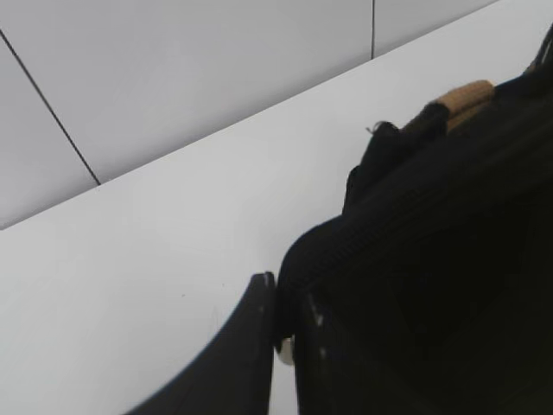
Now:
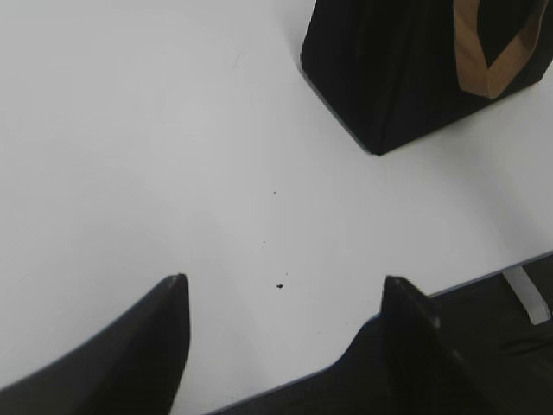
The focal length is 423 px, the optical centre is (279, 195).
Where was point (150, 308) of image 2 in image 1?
on the gripper
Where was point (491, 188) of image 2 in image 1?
out of view
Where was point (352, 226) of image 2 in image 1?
out of view
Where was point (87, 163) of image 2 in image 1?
out of view
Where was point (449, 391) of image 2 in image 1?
on the gripper
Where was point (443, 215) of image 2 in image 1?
out of view
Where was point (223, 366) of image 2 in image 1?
out of view
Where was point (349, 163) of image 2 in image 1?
out of view
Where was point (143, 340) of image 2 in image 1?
on the gripper
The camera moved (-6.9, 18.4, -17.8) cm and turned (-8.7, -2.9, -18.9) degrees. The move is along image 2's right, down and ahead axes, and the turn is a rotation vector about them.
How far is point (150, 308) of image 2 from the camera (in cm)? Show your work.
In image 1: it moves with the camera, so can't triangulate
Depth ≈ 9.6 cm
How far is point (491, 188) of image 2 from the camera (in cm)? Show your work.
In image 1: out of view, so can't triangulate
Depth ≈ 44.5 cm
